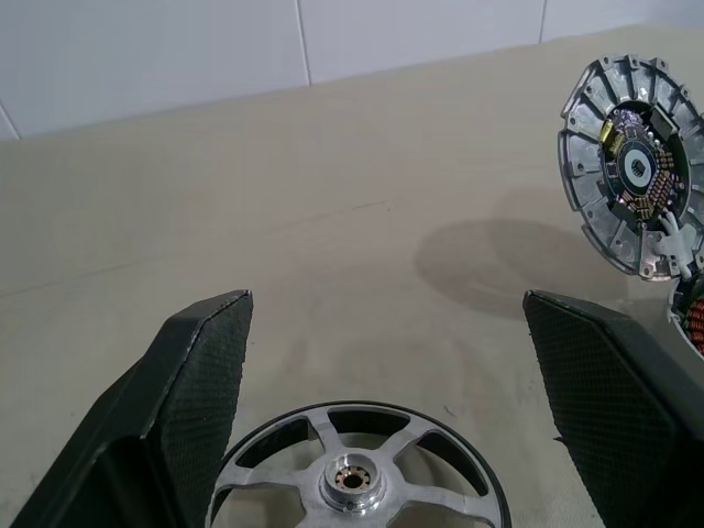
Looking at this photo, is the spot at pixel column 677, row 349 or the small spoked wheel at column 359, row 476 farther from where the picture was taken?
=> The spot at pixel column 677, row 349.
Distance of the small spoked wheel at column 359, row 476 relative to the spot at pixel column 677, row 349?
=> About 12.1 cm.
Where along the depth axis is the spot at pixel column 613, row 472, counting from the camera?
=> About 7.0 cm.
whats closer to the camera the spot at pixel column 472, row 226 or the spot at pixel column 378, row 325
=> The spot at pixel column 378, row 325.
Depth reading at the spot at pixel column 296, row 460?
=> About 14.0 cm.
